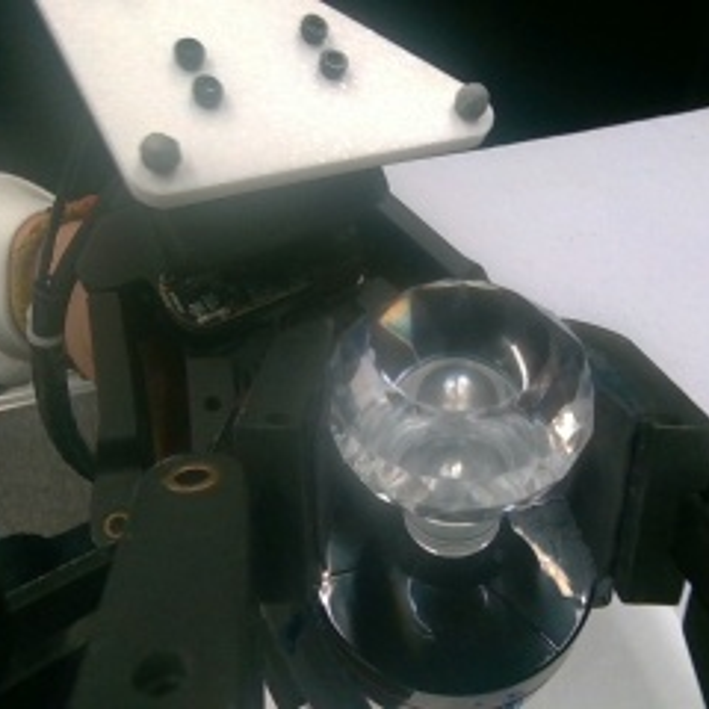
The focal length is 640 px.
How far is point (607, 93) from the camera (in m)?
1.198
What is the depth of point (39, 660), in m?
0.060
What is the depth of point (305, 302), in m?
0.155
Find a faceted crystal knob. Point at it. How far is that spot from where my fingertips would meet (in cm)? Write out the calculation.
Where the fingertips would meet: at (445, 391), depth ~ 11.2 cm
Faceted crystal knob: at (459, 373), depth ~ 7.9 cm
Ahead = object depth - fingertip depth = 7.9 - 11.2 = -3.3 cm
Right of the fingertips ~ -0.1 cm
Down from the fingertips ~ -0.4 cm
Straight-line distance = sqrt(ahead**2 + right**2 + down**2) = sqrt((-3.3)**2 + (-0.1)**2 + (-0.4)**2) = 3.3 cm
